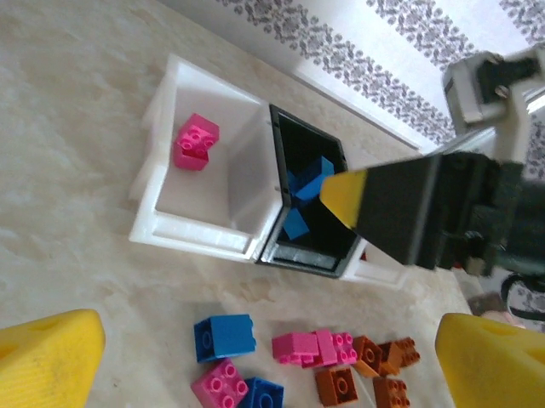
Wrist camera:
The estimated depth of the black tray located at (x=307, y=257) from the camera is 36 cm.
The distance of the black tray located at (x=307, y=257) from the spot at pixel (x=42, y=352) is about 31 cm.
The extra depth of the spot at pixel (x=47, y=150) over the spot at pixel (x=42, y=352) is 22 cm.
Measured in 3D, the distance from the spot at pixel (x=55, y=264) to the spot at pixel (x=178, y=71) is 21 cm.
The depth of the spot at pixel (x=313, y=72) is 66 cm.
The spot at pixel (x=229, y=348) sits 27 cm from the camera.
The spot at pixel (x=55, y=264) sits 25 cm from the camera.
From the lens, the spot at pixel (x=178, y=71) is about 33 cm away.
